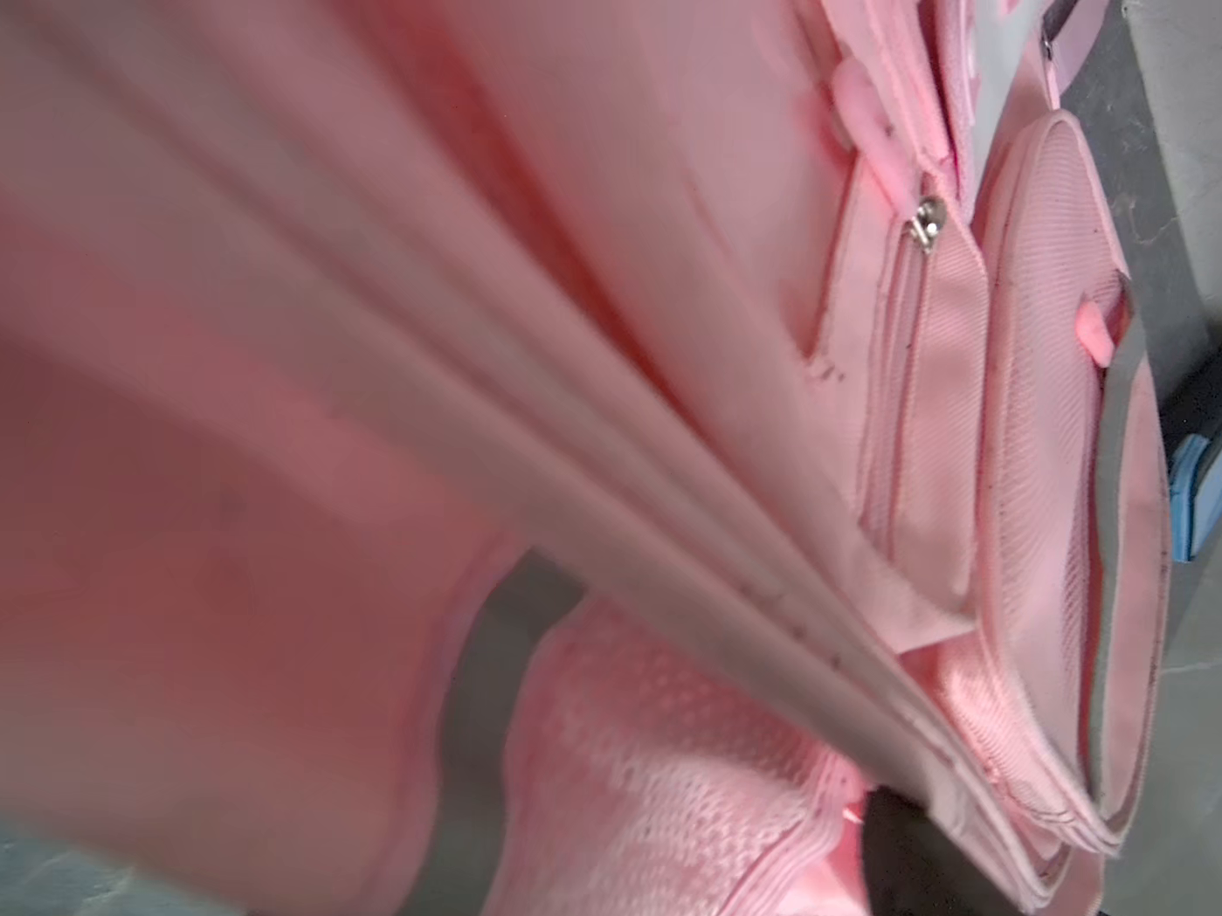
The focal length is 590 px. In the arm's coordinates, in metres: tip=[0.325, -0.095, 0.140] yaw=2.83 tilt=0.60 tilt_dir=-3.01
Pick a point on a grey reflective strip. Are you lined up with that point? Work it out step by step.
Grey reflective strip: pixel (1125, 361)
Going straight down, the gripper lands at: (434, 582)
Error right in the image ≈ 0.252 m
Error up in the image ≈ 0.068 m
Image right, in the arm's axes = (cos(yaw), sin(yaw)) = (cos(2.83), sin(2.83)) = (-0.952, 0.307)
Image up, in the arm's axes = (-sin(yaw), cos(yaw)) = (-0.307, -0.952)
Move = error right * image right + error up * image up = 0.252 * (-0.952, 0.307) + 0.068 * (-0.307, -0.952) = (-0.261, 0.013) m
Goal = tip + move = (0.325, -0.095) + (-0.261, 0.013) = (0.064, -0.082) m
Length of the move = sqrt((-0.261)^2 + 0.013^2) = 0.261 m
Lined up (within 0.02 m)? 0.261 >= 0.02, so no
